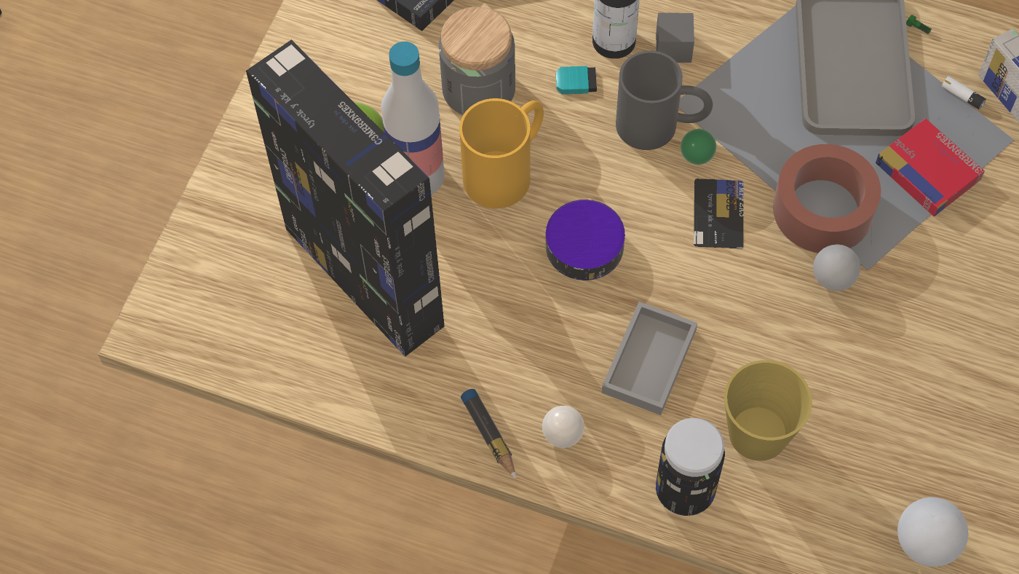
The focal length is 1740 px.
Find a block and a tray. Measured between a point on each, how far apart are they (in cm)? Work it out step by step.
Block: pixel (675, 36), depth ≈ 197.3 cm
Tray: pixel (649, 358), depth ≈ 182.6 cm
Gap across the image ≈ 36.1 cm
Depth gap = 197.3 − 182.6 = 14.7 cm
Distance = √(gap across the image² + depth gap²) = √(36.1² + 14.7²) = 39.0 cm
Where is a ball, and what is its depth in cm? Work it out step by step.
Position in the image: (562, 426)
Edge pixels: (542, 426), (584, 426)
Size in the image = 584 − 542 = 42 px
Actual size ≈ 4.2 cm
Depth = focal length × actual size ÷ size in the image = 1740 × 4.2 ÷ 42 = 174.0 cm
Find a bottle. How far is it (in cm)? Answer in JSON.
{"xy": [413, 113], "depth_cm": 178.9}
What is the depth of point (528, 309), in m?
1.858
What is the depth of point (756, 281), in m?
1.870
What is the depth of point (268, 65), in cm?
164.2
